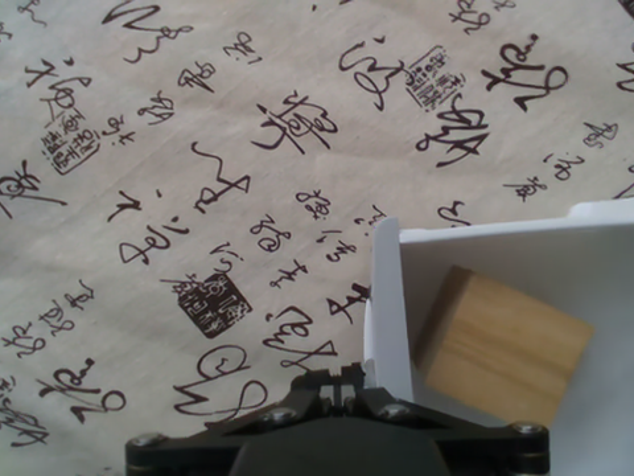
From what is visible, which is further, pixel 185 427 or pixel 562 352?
pixel 185 427

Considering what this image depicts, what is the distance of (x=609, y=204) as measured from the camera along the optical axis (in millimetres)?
322

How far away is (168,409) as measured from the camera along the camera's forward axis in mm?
337

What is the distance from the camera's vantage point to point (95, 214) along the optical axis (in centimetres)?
33.7

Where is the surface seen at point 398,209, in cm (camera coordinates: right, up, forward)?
(4.6, 1.6, 33.5)

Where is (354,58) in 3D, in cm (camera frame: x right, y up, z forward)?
(2.1, 10.1, 33.4)

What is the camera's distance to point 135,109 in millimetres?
336

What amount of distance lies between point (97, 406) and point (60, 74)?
0.183 metres

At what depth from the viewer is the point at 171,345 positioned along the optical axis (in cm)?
33.7

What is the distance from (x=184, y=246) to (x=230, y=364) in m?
0.070

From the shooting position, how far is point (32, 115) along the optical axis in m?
0.337

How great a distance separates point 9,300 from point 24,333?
0.020 metres

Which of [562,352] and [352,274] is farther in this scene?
[352,274]

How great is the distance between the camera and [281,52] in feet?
1.098

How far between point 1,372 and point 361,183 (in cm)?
21.4

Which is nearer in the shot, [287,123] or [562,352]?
[562,352]

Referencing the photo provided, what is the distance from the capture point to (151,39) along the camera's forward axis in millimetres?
336

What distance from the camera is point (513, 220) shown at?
335mm

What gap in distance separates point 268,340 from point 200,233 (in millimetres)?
71

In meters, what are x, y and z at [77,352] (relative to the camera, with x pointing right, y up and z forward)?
(-0.131, -0.063, 0.338)
